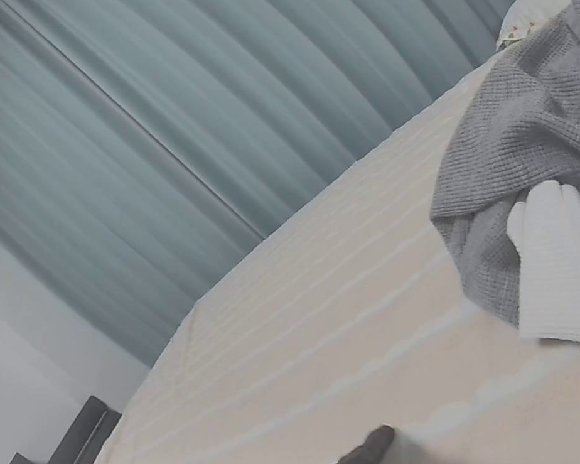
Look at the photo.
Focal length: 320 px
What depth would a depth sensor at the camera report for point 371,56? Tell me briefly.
Looks like 122cm.
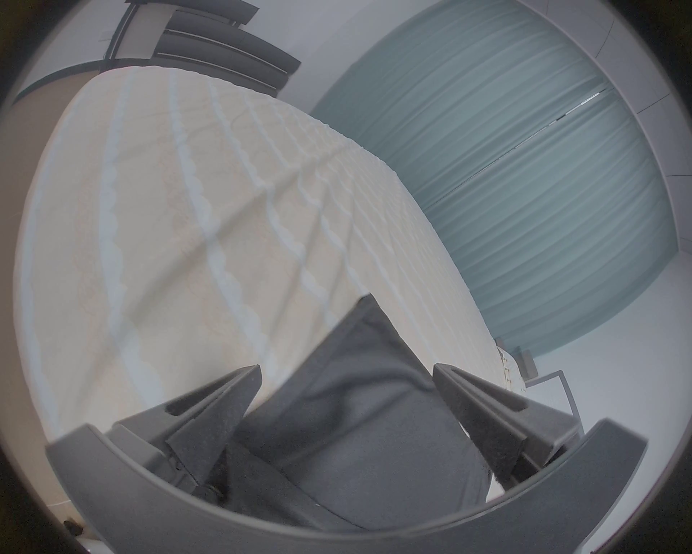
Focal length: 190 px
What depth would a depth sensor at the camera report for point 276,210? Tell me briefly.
Looks like 20cm.
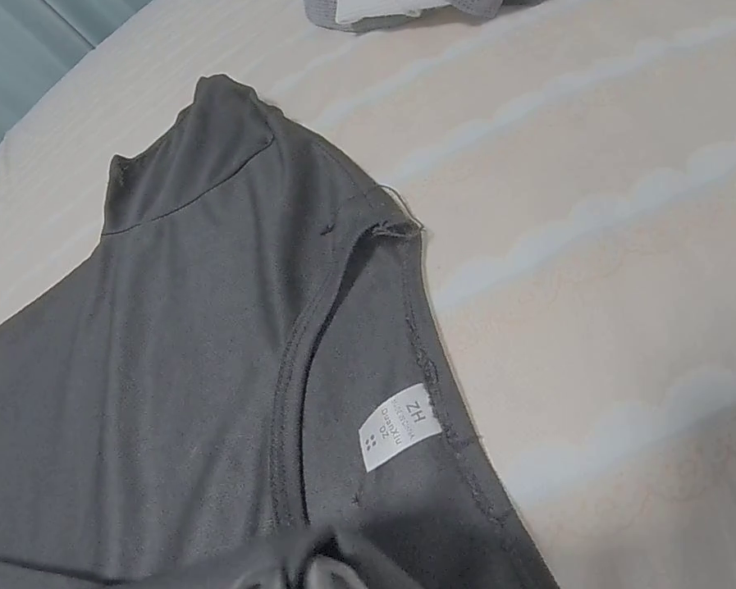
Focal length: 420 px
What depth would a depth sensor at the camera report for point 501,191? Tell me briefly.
Looks like 19cm.
